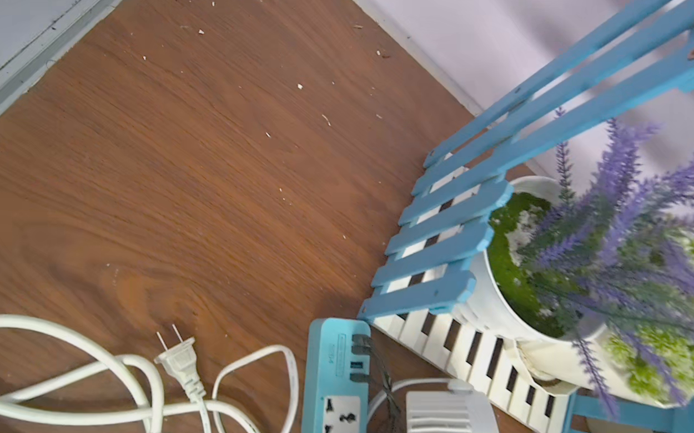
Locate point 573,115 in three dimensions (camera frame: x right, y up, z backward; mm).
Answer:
(139, 58, -228)

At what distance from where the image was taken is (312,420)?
308 millimetres

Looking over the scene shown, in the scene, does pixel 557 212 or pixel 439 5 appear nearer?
pixel 557 212

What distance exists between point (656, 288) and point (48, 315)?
0.420m

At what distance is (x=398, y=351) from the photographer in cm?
37.0

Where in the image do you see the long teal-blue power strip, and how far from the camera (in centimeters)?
(335, 426), 31.2 centimeters

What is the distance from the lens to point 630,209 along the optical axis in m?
0.224

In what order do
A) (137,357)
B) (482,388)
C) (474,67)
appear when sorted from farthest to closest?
1. (474,67)
2. (482,388)
3. (137,357)

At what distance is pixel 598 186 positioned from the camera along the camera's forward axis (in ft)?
0.832

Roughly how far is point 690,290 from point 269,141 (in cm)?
34.0

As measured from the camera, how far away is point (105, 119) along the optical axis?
31.8 centimetres

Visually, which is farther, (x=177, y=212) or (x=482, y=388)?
(x=482, y=388)

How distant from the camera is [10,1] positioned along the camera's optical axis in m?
0.272

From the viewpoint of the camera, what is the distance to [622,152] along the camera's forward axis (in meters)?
0.237

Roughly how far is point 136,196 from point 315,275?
0.551 feet

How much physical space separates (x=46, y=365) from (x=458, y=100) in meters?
0.488

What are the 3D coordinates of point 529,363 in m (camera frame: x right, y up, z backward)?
(0.192, -0.145, -0.392)

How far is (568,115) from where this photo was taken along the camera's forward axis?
0.232m
